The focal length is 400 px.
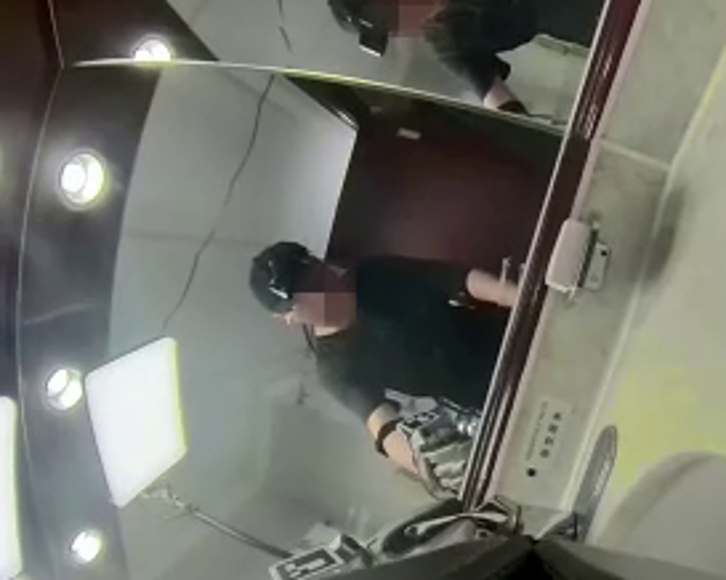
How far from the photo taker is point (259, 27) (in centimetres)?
109.9

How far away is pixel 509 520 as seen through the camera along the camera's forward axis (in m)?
0.348

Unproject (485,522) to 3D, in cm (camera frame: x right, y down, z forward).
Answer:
(10.8, 23.7, 35.6)

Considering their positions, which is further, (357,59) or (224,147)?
(224,147)

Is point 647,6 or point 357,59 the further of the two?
point 357,59

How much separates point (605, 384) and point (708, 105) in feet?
1.107

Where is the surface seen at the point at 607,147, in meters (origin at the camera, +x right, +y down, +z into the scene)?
(0.265, -0.174, 0.390)

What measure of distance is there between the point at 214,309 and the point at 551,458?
1.822 m

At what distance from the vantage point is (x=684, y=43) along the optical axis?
0.279 metres

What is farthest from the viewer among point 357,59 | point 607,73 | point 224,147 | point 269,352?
point 269,352

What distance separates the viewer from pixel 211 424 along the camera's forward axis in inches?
81.44

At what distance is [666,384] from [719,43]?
348 millimetres

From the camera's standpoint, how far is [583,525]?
0.321 meters

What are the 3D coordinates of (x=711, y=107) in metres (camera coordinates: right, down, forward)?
(0.315, -0.196, 0.274)

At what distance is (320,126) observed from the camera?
2040 millimetres

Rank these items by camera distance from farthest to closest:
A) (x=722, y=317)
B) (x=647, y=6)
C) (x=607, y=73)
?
(x=607, y=73), (x=647, y=6), (x=722, y=317)

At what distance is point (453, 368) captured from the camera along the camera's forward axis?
3.683 feet

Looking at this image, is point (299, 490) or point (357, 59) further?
point (299, 490)

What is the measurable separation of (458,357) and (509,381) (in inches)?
27.14

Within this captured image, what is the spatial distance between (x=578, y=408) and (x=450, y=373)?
71.7cm

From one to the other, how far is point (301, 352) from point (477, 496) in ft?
6.252

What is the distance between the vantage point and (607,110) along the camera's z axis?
1.204 feet

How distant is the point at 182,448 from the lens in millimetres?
1242
